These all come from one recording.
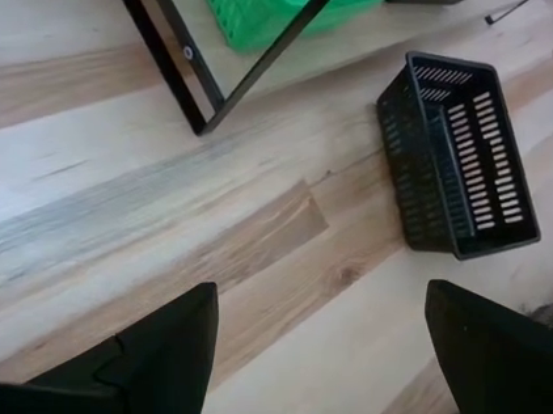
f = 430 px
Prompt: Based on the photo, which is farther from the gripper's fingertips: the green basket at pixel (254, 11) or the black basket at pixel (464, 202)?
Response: the black basket

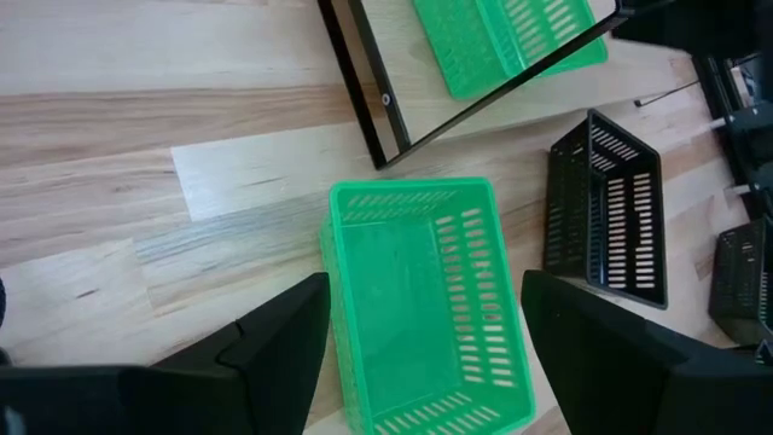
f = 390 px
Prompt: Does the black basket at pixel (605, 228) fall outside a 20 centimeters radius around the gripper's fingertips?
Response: yes

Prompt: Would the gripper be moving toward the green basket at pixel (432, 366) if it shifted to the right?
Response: yes

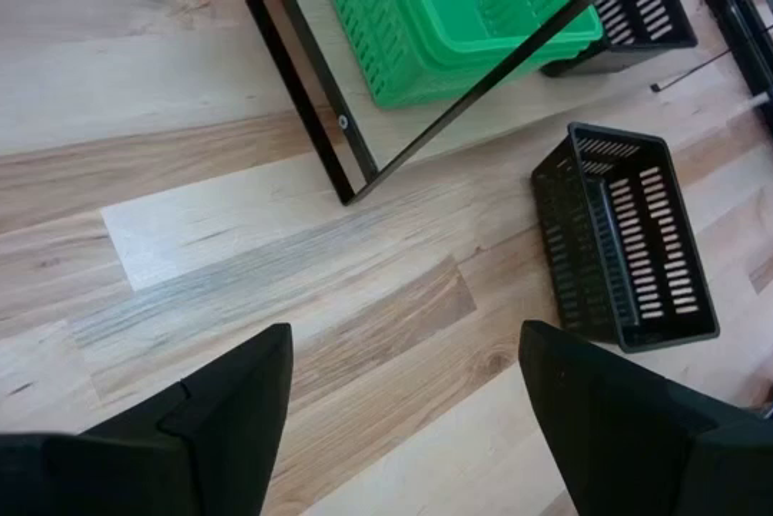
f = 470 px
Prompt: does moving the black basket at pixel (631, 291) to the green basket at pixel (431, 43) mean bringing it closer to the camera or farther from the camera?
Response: closer

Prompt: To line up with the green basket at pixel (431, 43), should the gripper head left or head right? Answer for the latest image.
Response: right

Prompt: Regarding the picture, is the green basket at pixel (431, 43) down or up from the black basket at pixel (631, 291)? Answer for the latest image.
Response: up

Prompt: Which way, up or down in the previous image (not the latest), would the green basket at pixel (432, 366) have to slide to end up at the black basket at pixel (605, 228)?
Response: up

